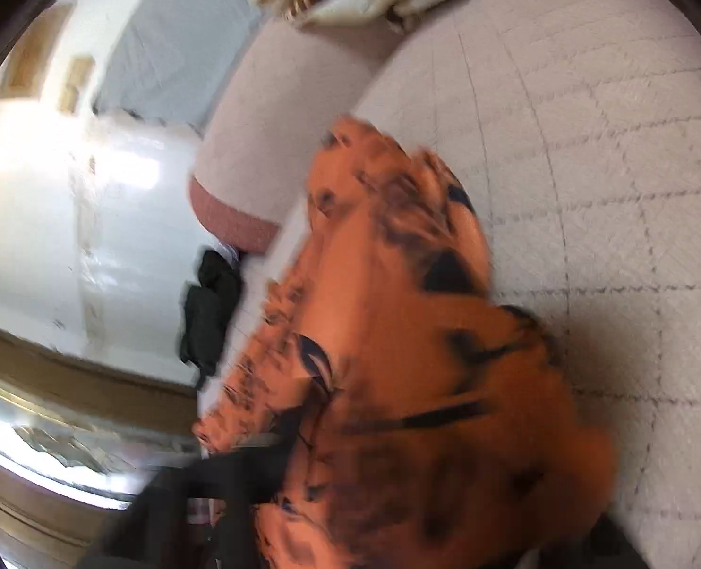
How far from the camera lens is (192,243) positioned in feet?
2.477

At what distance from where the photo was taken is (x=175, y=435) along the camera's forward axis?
0.866 metres

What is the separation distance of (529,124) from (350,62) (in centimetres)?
30.0

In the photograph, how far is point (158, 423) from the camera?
85.4 cm

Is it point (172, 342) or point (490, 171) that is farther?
point (172, 342)

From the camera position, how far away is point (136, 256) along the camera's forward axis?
708mm

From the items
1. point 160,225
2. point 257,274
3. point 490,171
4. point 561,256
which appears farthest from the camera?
point 160,225

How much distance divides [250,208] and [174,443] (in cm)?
99.5

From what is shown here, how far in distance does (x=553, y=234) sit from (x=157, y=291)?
3.429 ft

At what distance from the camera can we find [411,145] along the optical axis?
0.190 m

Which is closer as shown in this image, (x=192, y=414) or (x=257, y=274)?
(x=257, y=274)

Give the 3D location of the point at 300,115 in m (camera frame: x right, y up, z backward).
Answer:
(-0.071, 0.236, -0.348)

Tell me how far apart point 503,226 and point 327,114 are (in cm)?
33.0

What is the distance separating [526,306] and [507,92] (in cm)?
12.8

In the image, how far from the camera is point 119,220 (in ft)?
2.000

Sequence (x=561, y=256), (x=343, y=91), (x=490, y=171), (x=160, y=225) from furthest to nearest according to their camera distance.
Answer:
(x=160, y=225)
(x=343, y=91)
(x=490, y=171)
(x=561, y=256)

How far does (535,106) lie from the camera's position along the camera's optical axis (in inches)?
4.17

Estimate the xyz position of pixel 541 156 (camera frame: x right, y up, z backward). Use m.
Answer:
(0.088, 0.061, -0.102)

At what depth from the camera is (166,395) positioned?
0.952 metres

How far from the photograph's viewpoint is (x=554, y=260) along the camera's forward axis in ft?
0.297

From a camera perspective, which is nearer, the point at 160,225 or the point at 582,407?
the point at 582,407

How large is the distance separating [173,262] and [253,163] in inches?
22.39

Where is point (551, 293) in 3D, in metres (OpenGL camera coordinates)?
(0.076, -0.003, -0.089)
